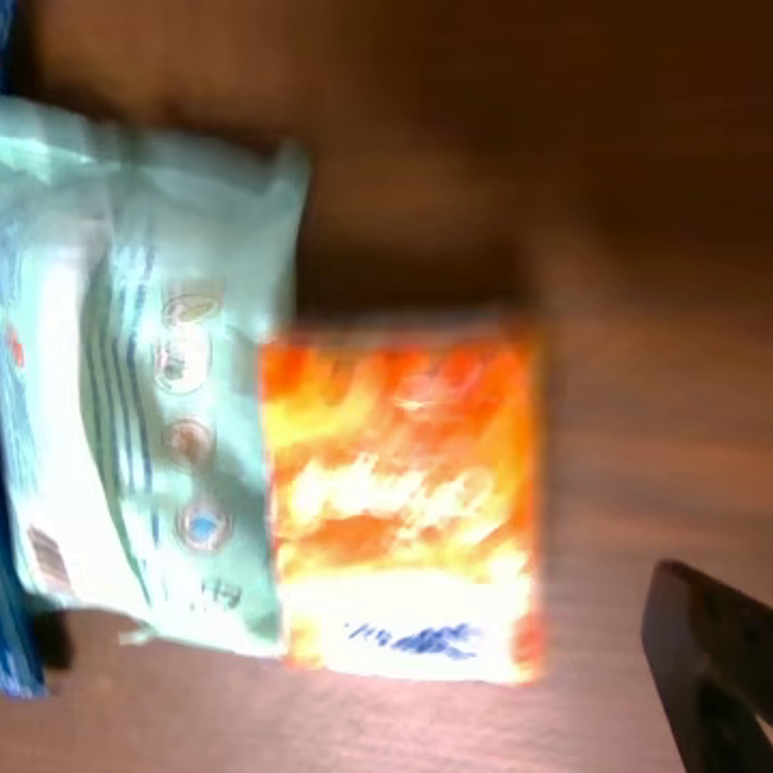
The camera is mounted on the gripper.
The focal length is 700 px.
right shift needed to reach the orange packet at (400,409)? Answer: yes
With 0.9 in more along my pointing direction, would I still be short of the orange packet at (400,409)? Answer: yes
